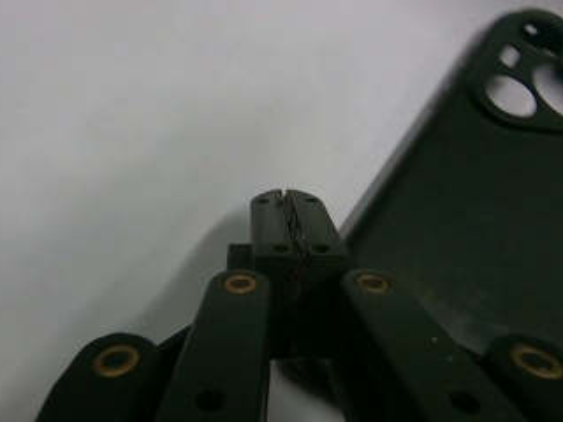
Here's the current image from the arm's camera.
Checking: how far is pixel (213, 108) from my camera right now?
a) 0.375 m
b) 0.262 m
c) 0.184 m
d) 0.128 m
d
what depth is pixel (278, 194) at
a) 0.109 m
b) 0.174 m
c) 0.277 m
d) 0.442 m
a
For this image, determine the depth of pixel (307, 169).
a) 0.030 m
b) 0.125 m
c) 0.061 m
b
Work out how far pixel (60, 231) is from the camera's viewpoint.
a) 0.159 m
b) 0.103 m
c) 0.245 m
b
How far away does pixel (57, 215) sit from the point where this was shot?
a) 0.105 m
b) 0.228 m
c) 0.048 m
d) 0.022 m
a
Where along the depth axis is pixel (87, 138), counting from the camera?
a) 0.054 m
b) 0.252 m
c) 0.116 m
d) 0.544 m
c
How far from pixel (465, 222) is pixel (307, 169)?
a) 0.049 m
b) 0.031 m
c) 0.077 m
a
